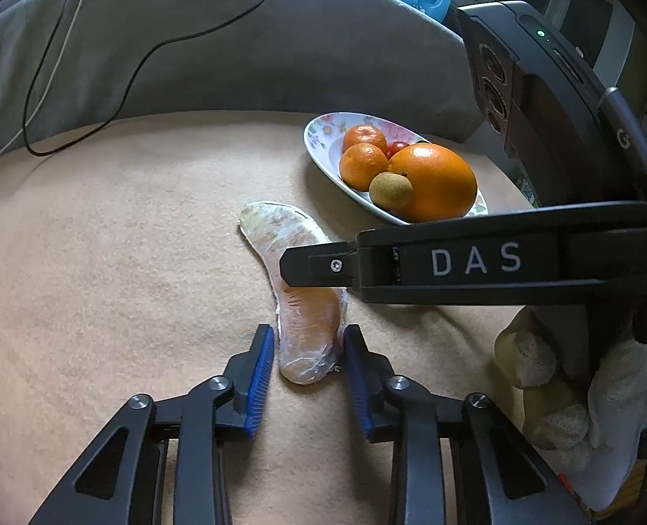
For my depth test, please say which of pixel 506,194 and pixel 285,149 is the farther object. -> pixel 506,194
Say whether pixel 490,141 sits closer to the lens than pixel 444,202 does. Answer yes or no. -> no
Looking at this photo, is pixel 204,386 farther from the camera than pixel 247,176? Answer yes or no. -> no
